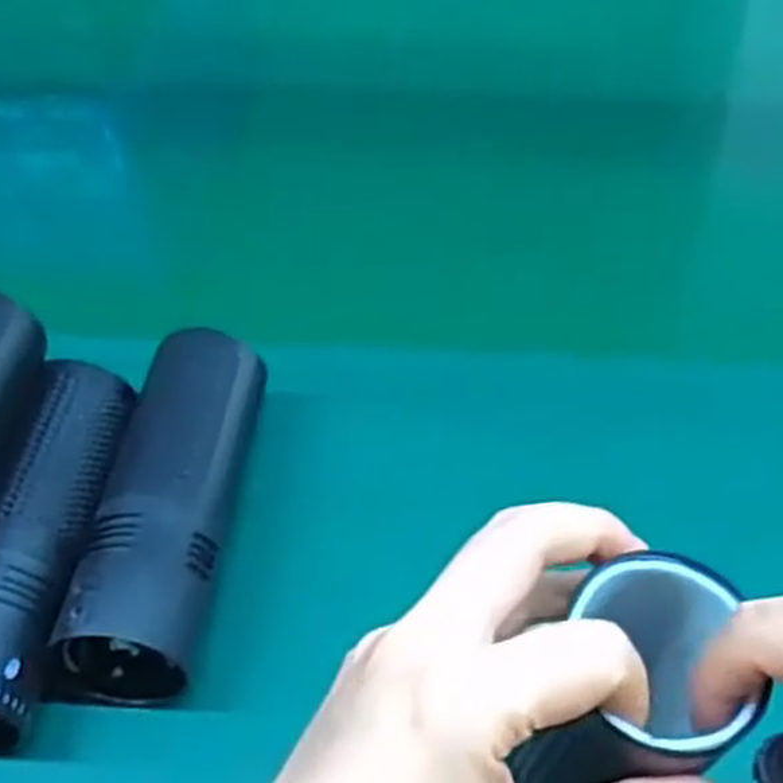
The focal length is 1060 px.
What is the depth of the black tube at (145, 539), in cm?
45.1
